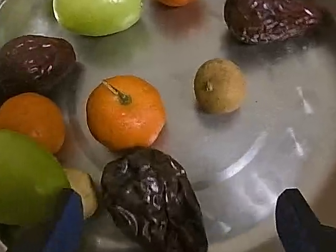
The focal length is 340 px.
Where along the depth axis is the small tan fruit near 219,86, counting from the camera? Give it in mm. 155 millimetres.
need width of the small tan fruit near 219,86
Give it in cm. 2.5 centimetres.
